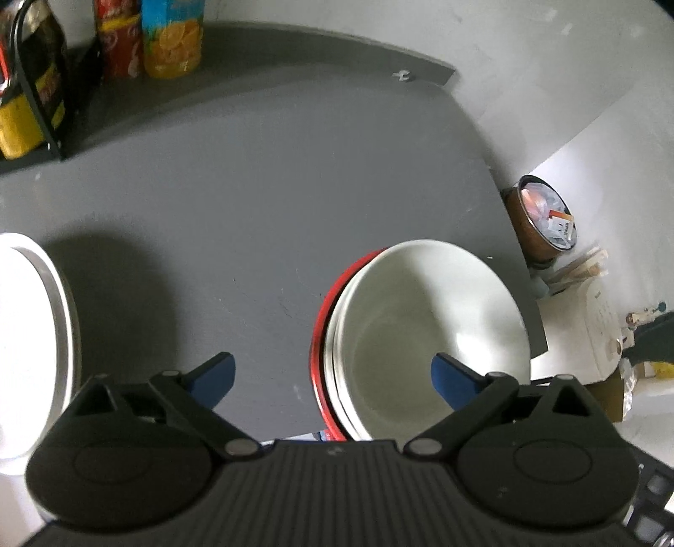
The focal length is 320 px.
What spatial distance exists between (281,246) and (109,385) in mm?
214

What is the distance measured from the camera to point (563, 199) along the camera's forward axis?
0.76 m

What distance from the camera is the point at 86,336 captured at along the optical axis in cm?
19.8

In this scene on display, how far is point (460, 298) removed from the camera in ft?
0.70

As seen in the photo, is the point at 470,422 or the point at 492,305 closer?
the point at 470,422

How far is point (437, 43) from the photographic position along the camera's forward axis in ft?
1.30

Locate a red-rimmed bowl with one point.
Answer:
[332, 297]

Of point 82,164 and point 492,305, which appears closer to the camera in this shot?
point 492,305

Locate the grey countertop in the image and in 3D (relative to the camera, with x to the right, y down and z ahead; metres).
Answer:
(261, 185), at (-0.071, -0.092, 0.293)

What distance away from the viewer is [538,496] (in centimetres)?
3.8

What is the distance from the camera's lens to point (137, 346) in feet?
0.70

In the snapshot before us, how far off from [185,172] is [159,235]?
0.237ft

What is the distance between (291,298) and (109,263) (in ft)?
0.56

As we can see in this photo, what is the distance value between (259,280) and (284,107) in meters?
0.22

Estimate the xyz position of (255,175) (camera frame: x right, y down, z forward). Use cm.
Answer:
(-7.9, -10.4, 29.4)

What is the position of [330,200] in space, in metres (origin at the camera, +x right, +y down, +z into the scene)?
(-0.004, -0.081, 0.311)

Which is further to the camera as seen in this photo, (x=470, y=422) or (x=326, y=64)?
(x=326, y=64)

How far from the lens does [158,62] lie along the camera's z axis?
0.27 metres

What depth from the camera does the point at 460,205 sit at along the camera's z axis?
0.37 metres
